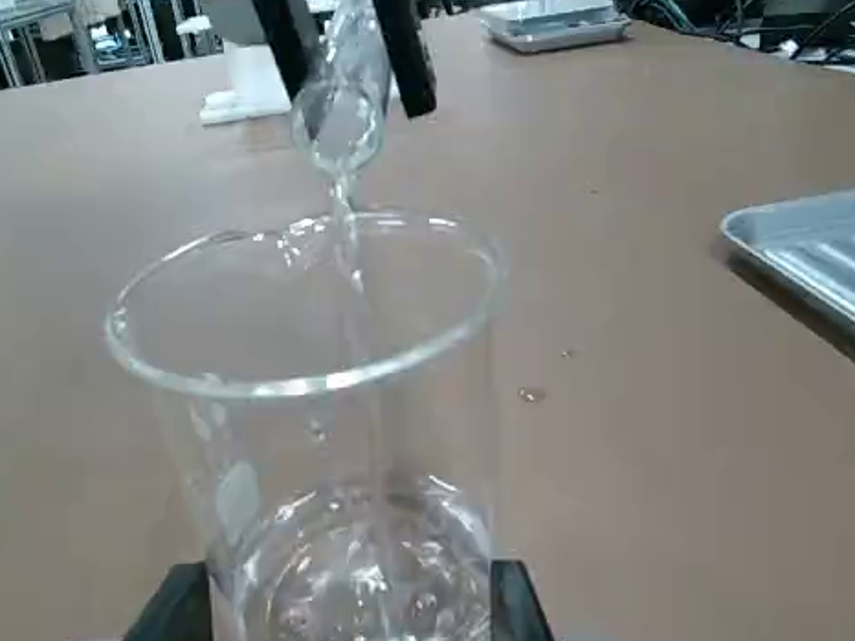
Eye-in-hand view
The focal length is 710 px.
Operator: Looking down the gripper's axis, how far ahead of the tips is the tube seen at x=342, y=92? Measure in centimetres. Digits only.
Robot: 3.7
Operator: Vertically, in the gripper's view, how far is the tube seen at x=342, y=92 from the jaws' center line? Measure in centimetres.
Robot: 11.2 up
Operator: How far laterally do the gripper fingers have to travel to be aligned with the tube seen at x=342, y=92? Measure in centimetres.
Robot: 0.5 left
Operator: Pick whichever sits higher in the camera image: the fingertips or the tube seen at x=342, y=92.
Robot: the tube seen at x=342, y=92
